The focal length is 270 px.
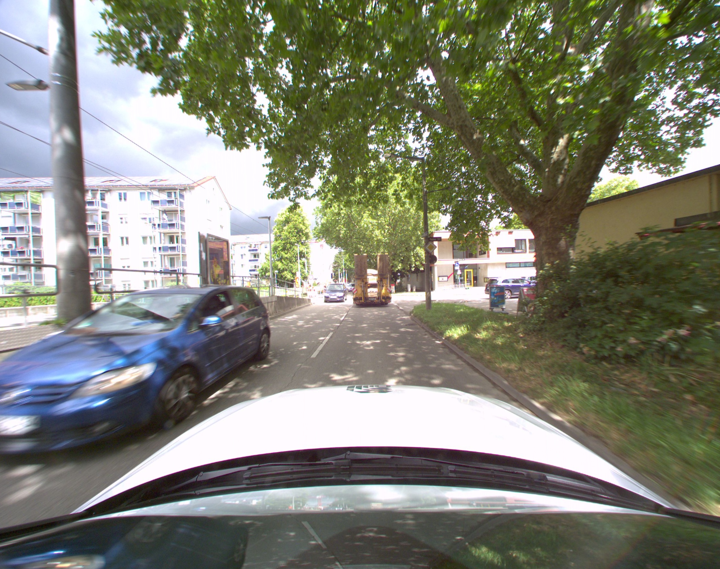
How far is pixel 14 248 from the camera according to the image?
3281cm

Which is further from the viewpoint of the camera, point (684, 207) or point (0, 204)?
point (0, 204)

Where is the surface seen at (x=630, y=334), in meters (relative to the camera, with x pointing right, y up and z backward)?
(3.59, -0.70, -3.64)

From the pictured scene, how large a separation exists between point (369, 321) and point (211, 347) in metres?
7.73

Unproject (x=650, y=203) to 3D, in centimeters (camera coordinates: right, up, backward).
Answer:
(939, 258, -884)

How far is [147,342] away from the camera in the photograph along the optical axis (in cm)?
330

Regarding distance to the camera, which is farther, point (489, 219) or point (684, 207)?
point (489, 219)

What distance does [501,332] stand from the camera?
6030 mm

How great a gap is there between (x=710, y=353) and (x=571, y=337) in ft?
5.01

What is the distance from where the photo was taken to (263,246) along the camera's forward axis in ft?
250

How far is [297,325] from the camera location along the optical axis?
10148 millimetres

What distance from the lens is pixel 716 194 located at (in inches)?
292

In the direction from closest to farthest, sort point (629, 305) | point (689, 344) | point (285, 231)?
point (689, 344)
point (629, 305)
point (285, 231)

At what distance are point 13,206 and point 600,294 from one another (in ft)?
173

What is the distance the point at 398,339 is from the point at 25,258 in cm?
4712

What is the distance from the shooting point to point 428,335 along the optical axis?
7851 millimetres

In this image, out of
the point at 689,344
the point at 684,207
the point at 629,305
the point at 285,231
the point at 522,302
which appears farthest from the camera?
the point at 285,231

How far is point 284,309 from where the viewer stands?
15.0 meters

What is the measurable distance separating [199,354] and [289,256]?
5409 centimetres

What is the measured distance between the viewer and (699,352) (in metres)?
3.09

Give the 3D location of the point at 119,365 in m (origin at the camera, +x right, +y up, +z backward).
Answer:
(-2.72, -0.90, -2.98)

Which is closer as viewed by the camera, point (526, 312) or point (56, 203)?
point (56, 203)

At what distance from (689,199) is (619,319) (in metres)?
7.55
